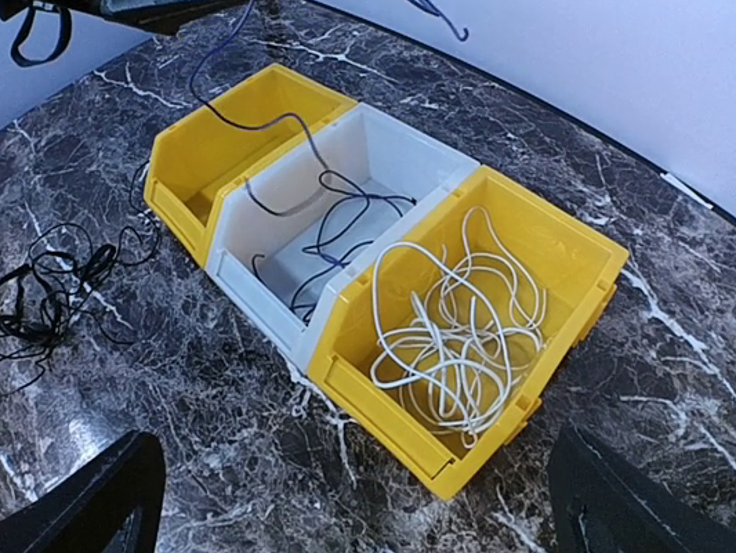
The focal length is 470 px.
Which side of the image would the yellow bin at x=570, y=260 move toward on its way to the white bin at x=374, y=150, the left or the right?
left
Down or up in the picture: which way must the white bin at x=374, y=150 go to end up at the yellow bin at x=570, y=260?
down
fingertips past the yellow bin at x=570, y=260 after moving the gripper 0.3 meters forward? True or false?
true
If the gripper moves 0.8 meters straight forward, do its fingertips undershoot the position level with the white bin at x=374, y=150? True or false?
false
